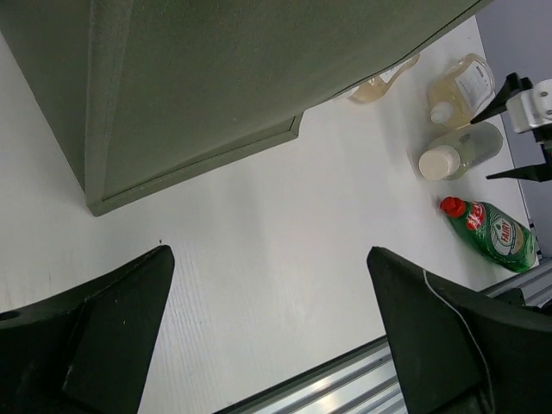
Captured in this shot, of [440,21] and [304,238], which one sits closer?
[440,21]

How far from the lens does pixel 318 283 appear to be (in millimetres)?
402

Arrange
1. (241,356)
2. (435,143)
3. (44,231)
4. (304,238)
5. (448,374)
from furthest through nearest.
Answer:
1. (435,143)
2. (304,238)
3. (241,356)
4. (44,231)
5. (448,374)

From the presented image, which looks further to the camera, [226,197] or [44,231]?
[226,197]

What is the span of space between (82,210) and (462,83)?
582 millimetres

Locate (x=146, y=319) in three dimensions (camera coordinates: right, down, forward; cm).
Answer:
(-4.6, 3.8, 11.7)

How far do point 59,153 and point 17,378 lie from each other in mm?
282

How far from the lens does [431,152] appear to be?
1.632 ft

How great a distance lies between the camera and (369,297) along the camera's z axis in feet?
1.435

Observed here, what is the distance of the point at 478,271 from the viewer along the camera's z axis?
1.859 ft

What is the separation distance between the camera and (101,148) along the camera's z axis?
18.5 centimetres

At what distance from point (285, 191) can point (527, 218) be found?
58.3 cm

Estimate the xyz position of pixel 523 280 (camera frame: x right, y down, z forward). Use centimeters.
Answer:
(47.2, 13.5, 63.5)

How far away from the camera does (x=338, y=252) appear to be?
1.394 ft

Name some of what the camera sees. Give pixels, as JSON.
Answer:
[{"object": "thin pale wire", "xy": [448, 304]}]

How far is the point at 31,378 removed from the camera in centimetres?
6.4

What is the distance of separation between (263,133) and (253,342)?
0.224 metres

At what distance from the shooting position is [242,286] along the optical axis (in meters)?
0.354
